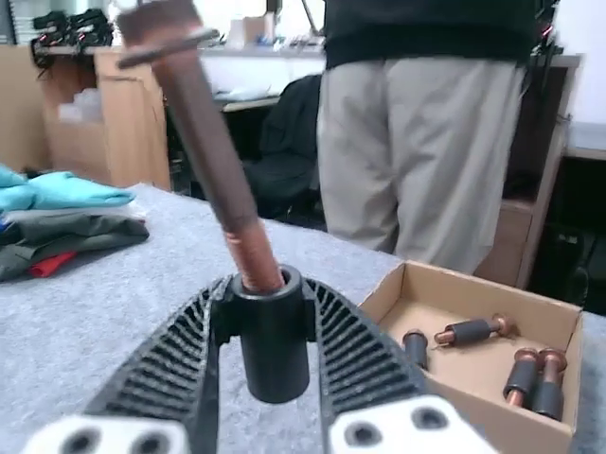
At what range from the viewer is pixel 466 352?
36.3 cm

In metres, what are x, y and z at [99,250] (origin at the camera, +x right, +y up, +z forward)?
(-0.239, -0.037, 0.518)

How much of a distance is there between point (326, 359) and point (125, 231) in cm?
48.7

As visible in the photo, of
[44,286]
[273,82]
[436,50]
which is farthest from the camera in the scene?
[273,82]

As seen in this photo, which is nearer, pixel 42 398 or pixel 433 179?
pixel 42 398

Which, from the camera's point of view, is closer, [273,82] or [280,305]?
[280,305]

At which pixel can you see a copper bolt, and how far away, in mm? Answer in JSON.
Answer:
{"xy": [194, 113], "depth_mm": 99}

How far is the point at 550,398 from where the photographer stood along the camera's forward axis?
0.290m

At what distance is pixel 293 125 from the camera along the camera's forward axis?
186.1cm

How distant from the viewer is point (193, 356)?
0.093m

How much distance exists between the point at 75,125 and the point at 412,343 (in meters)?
1.955

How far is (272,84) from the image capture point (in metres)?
2.087

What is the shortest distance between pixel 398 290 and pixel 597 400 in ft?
0.582

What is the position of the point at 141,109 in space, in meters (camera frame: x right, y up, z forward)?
(-0.623, 0.436, 1.707)

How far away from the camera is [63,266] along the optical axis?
0.482 meters

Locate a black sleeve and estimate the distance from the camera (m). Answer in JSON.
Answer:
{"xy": [275, 346], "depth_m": 0.120}

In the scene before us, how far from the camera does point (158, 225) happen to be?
0.590 m

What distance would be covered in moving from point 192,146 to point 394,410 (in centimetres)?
7.2

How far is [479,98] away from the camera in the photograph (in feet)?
1.994
